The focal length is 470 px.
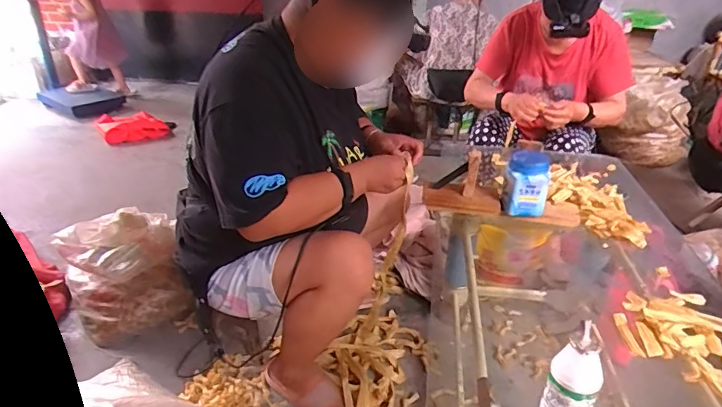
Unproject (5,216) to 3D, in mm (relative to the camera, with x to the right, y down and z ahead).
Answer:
(-1216, 45, 1610)

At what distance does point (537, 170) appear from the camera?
0.926m

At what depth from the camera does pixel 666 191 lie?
6.557 feet

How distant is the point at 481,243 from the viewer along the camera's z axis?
4.621 ft

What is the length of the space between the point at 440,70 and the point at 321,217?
143.4cm

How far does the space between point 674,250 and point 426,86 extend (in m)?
1.232

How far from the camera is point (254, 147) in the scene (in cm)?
87.4

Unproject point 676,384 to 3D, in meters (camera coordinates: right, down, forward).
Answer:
(0.681, 0.391, 1.014)

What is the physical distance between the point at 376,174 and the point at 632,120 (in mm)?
1719

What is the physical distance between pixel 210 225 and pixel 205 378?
0.404m

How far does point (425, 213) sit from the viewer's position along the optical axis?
157.1 cm

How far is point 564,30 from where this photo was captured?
1217 mm

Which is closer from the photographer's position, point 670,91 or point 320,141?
point 320,141

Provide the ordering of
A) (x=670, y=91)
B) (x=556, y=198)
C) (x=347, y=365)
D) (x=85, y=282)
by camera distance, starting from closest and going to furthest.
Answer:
1. (x=556, y=198)
2. (x=347, y=365)
3. (x=85, y=282)
4. (x=670, y=91)

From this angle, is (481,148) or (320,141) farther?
(481,148)

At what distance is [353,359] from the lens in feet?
3.833

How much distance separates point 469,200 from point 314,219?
0.332m

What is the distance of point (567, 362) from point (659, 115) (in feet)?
6.481

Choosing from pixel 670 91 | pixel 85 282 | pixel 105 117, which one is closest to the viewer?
pixel 85 282

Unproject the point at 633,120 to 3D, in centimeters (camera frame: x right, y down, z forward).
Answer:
(122.3, -37.4, 210.8)

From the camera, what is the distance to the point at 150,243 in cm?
124.2

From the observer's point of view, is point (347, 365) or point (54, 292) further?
point (54, 292)

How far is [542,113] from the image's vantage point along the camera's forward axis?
1.321 meters
